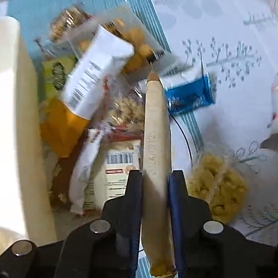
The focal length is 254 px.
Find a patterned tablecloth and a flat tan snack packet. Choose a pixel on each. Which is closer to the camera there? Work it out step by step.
Patterned tablecloth: at (235, 34), depth ≈ 34.0 cm
Flat tan snack packet: at (158, 140), depth ≈ 13.8 cm
Compare the depths: 13.8 < 34.0
Closer to the camera: flat tan snack packet
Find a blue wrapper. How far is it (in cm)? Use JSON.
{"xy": [190, 93], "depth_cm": 26.6}
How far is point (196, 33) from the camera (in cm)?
33.3
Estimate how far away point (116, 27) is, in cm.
27.3
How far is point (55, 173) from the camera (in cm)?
23.4
